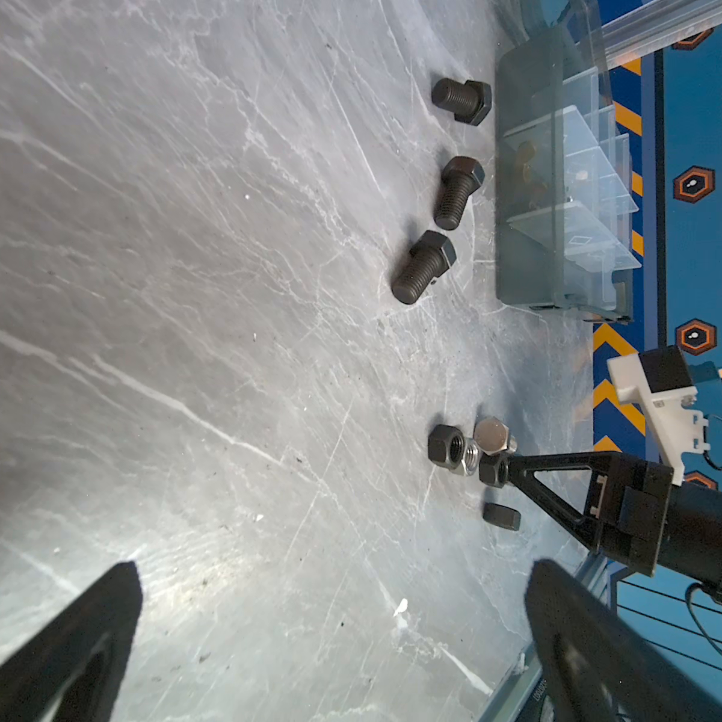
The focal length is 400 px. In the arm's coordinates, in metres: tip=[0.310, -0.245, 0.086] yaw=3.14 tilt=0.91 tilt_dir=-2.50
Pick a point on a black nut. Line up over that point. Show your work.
Black nut: pixel (444, 442)
Spot straight below the gripper: (183, 511)
Offset right in the picture: about 0.163 m
Offset up in the picture: about 0.003 m
Picture right, in the arm's axes = (cos(yaw), sin(yaw)) = (cos(3.14), sin(3.14)) = (-1.000, 0.002)
Picture up, in the arm's axes = (-sin(yaw), cos(yaw)) = (-0.002, -1.000)
Move = offset right * picture right + offset up * picture up = 0.163 * (-1.000, 0.002) + 0.003 * (-0.002, -1.000) = (-0.163, -0.003) m
Goal = tip + move = (0.310, -0.245) + (-0.163, -0.003) = (0.147, -0.248) m
Distance to move = sqrt((-0.163)^2 + (-0.003)^2) = 0.163 m
Already lined up (within 0.02 m)? 0.163 >= 0.02, so no
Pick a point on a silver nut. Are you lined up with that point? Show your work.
Silver nut: pixel (492, 434)
Spot straight below the gripper: (183, 511)
Offset right in the picture: about 0.231 m
Offset up in the picture: about 0.000 m
Picture right, in the arm's axes = (cos(yaw), sin(yaw)) = (cos(3.14), sin(3.14)) = (-1.000, 0.002)
Picture up, in the arm's axes = (-sin(yaw), cos(yaw)) = (-0.002, -1.000)
Move = offset right * picture right + offset up * picture up = 0.231 * (-1.000, 0.002) + 0.000 * (-0.002, -1.000) = (-0.231, 0.000) m
Goal = tip + move = (0.310, -0.245) + (-0.231, 0.000) = (0.079, -0.245) m
Distance to move = sqrt((-0.231)^2 + 0.000^2) = 0.231 m
Lined up (within 0.02 m)? 0.231 >= 0.02, so no
